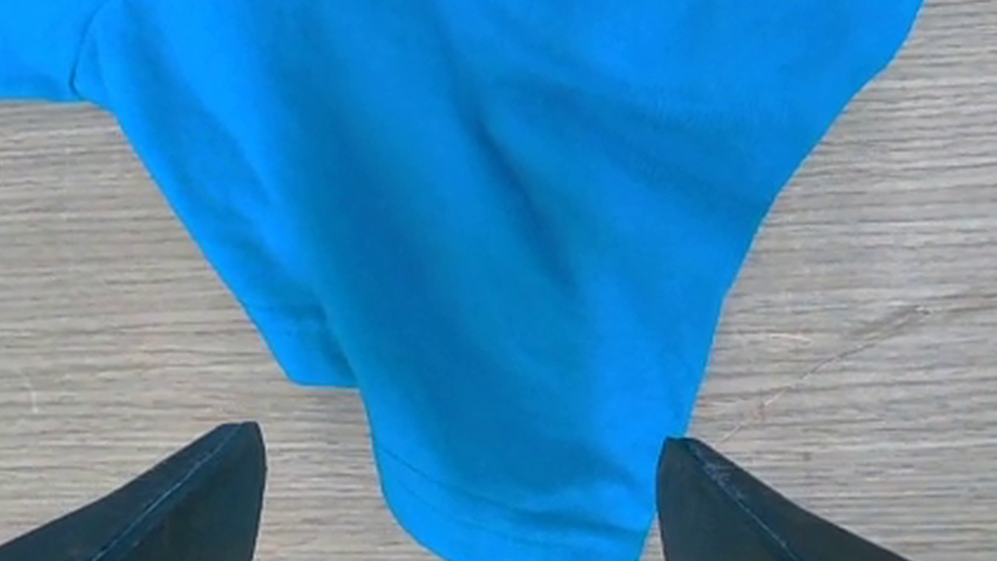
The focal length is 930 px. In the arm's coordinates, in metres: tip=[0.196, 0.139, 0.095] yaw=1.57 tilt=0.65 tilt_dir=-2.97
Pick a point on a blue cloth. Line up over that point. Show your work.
Blue cloth: pixel (472, 62)
Where the gripper would land: (500, 351)
Gap right in the picture ~ -0.007 m
Gap up in the picture ~ 0.066 m
Picture right, in the arm's axes = (cos(yaw), sin(yaw)) = (cos(1.57), sin(1.57)) = (0.001, 1.000)
Picture up, in the arm's axes = (-sin(yaw), cos(yaw)) = (-1.000, 0.001)
Move = gap right * picture right + gap up * picture up = -0.007 * (0.001, 1.000) + 0.066 * (-1.000, 0.001) = (-0.066, -0.007) m
Goal = tip + move = (0.196, 0.139) + (-0.066, -0.007) = (0.130, 0.132) m
Length of the move = sqrt((-0.066)**2 + (-0.007)**2) = 0.066 m
Lined up before moving (within 0.02 m)? 0.066 >= 0.02, so no
